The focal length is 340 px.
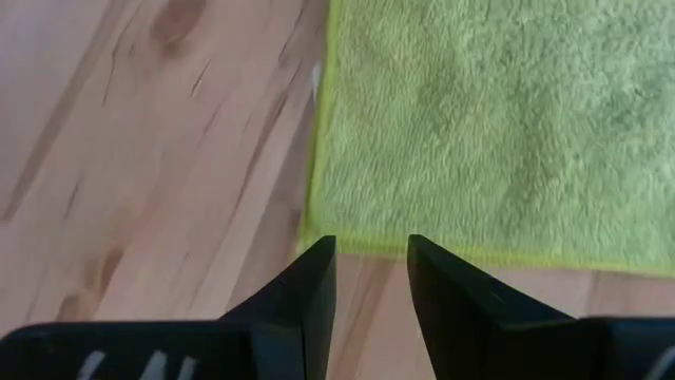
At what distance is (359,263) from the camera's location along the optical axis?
0.432ft

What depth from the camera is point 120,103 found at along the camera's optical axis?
13.8 centimetres

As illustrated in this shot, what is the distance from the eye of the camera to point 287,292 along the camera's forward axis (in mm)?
69

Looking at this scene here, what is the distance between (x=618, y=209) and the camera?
14.0cm

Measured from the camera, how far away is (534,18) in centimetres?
15.3

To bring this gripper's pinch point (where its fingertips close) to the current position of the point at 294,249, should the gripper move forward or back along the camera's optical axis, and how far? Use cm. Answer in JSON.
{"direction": "forward", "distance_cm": 2.2}

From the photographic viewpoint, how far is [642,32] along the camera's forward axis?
0.507 feet

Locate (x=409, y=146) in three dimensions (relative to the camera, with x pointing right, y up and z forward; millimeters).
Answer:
(29, 19, 141)

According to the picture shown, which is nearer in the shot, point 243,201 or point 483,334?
point 483,334

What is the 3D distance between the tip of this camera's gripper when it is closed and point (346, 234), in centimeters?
2.5

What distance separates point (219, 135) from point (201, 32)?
0.154 feet

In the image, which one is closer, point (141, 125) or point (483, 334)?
point (483, 334)

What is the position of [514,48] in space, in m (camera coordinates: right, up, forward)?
(0.077, 0.063, 0.150)

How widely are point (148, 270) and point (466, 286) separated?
0.114 meters

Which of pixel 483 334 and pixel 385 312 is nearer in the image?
pixel 483 334

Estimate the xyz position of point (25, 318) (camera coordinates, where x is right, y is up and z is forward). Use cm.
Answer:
(-11.3, -4.6, 12.3)

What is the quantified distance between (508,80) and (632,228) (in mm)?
79

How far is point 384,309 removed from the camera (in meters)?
0.129

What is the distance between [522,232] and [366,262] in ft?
0.210

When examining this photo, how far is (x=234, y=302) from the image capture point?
12.7 cm

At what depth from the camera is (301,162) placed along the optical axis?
5.41 inches

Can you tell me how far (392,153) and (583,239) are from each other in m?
0.084

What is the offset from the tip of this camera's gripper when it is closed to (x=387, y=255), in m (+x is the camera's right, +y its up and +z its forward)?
(0.008, -0.006, 0.024)

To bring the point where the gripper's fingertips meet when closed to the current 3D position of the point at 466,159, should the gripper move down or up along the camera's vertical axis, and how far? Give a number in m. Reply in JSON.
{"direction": "up", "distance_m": 0.031}

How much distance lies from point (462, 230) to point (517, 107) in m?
0.059
